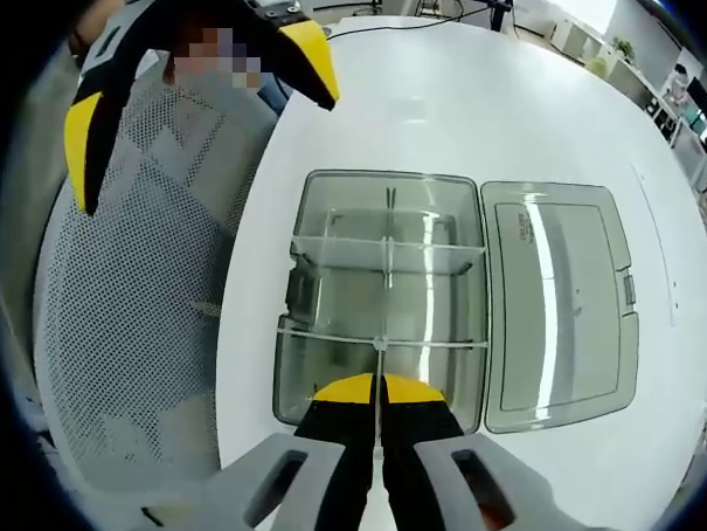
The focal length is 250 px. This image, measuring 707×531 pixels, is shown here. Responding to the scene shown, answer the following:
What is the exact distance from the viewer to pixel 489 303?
121 millimetres

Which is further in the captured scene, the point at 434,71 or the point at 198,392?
the point at 434,71

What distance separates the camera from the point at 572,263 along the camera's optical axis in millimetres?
117

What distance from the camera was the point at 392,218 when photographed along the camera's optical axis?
19.4 centimetres

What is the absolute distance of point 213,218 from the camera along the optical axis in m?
0.214

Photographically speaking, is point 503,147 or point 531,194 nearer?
point 531,194

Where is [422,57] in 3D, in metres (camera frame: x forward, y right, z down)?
(0.283, 0.105, -0.338)

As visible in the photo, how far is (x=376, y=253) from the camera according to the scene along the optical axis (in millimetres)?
157

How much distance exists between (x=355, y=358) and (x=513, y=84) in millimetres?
444

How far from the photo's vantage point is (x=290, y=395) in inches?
4.86

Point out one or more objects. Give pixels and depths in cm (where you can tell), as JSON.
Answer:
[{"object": "clear divider", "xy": [380, 345]}, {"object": "box", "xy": [386, 296], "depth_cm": 17.6}]

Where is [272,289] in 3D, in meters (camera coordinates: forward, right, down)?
(0.190, -0.065, 0.019)

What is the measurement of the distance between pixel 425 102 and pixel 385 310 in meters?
0.247

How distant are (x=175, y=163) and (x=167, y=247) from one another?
80mm

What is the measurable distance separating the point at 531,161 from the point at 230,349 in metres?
0.349

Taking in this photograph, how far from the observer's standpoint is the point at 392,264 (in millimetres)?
173

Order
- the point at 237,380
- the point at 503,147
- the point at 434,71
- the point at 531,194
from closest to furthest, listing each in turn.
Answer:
the point at 531,194 → the point at 237,380 → the point at 503,147 → the point at 434,71

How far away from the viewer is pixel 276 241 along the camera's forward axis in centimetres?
20.3
